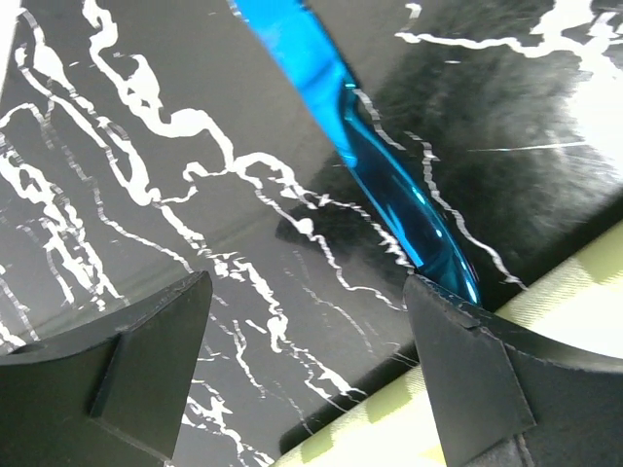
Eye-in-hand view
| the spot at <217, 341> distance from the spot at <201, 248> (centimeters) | 5.4 |
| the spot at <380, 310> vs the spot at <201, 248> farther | spot at <201, 248> |
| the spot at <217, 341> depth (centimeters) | 20.8 |
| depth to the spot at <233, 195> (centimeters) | 17.2 |
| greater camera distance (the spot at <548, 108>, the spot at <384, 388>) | spot at <384, 388> |
